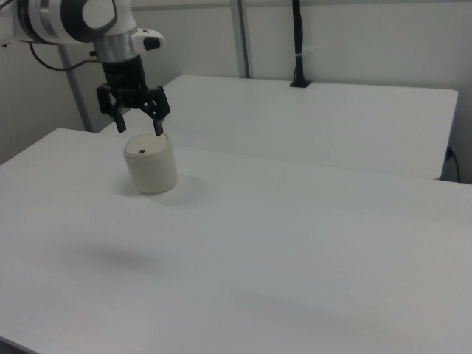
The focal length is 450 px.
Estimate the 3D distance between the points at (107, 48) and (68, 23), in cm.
11.5
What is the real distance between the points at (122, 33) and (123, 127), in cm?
22.6
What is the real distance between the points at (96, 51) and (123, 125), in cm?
18.5
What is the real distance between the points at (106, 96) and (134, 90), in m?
0.075
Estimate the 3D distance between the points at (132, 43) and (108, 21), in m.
0.081
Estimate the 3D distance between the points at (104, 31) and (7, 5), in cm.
15.6
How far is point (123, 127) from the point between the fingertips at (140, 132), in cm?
4.3
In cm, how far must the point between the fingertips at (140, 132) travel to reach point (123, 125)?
4.4
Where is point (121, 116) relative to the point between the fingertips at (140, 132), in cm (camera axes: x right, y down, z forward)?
-4.2, -3.3, 0.2
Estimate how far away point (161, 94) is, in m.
0.892
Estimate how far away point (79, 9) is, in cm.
70.2
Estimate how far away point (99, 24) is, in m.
0.736
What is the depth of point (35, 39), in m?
0.767
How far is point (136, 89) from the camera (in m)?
0.886
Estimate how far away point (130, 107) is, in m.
0.916
